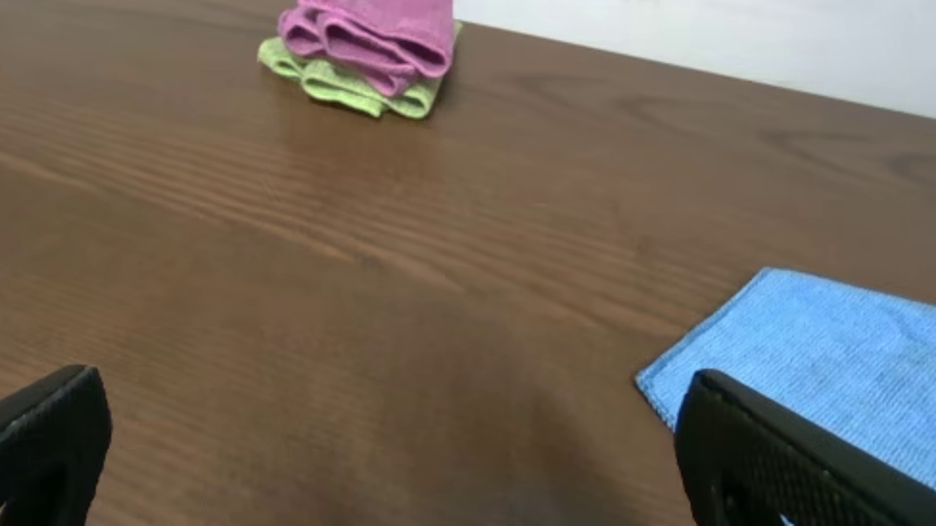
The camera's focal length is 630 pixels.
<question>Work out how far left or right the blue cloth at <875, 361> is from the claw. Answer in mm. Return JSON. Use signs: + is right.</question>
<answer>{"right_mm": 247}</answer>
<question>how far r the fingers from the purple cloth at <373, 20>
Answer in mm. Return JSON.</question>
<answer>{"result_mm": 360}</answer>
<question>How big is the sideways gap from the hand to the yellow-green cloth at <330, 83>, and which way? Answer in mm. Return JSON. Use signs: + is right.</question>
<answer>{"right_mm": -41}</answer>
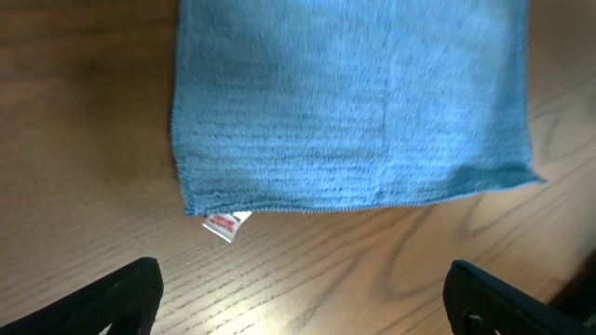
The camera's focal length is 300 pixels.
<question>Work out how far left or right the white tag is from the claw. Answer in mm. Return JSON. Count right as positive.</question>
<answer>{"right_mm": -45}</answer>
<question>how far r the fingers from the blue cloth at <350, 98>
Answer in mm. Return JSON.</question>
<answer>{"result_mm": 154}</answer>
